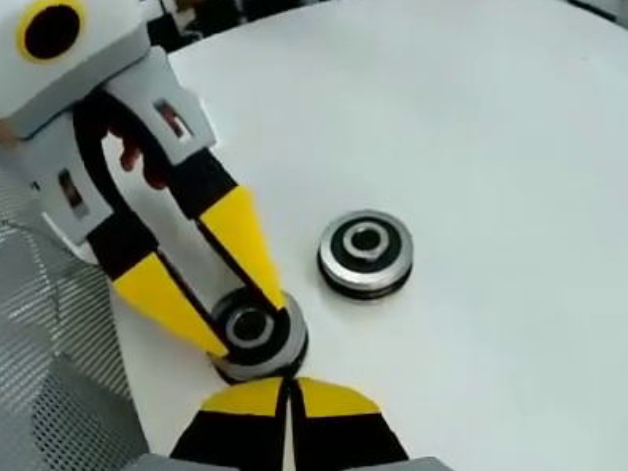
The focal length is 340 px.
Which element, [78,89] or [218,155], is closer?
[78,89]

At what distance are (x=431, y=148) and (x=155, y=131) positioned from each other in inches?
6.74

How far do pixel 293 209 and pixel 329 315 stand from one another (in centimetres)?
7.1

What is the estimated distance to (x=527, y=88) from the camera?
0.257 metres

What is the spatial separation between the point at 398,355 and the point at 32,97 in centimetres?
18.1

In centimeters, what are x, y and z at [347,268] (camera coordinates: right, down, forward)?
(1.4, 1.4, 14.2)

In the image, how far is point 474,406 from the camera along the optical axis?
111mm

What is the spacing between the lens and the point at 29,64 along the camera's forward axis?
7.8 centimetres

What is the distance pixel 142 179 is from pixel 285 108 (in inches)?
5.23

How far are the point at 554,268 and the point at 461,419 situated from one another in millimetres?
91

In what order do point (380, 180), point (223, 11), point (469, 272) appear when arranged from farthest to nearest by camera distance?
1. point (223, 11)
2. point (380, 180)
3. point (469, 272)

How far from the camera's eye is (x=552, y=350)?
117mm

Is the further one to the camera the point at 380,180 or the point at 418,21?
the point at 418,21

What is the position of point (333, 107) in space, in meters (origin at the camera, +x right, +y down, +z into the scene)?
(0.017, -0.105, 0.264)

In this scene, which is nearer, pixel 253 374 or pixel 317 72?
pixel 253 374

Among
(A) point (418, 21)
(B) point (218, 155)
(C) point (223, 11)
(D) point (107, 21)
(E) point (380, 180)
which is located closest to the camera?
(D) point (107, 21)

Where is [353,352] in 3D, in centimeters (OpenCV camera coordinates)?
(1.7, 4.9, 13.6)

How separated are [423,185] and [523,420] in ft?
0.457

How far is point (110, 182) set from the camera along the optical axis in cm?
12.7

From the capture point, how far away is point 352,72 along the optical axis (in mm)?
306

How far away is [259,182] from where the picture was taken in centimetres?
21.3

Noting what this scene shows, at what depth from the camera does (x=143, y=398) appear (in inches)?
5.06

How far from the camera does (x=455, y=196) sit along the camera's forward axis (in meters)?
0.183
